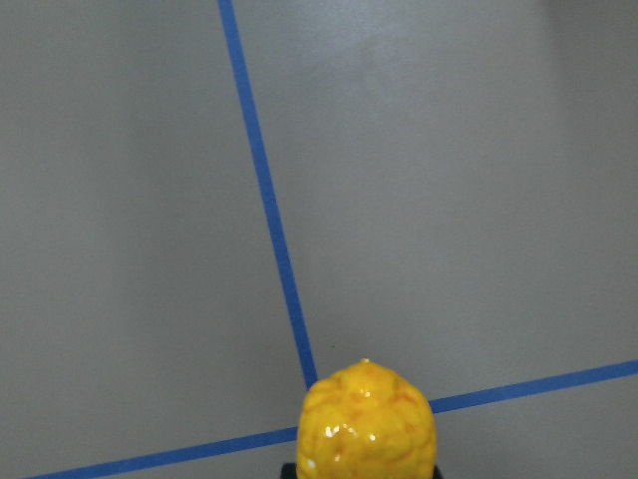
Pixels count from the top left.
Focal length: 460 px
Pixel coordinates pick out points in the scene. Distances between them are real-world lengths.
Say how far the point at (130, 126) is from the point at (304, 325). 19.3 centimeters
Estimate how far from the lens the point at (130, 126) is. 33.6 centimeters
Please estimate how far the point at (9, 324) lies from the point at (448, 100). 36.5 centimeters
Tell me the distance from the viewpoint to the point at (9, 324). 34.8 centimeters
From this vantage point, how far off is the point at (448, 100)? 32.1 centimeters
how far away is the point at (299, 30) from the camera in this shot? 32.6 centimeters
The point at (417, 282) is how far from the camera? 32.9 centimeters
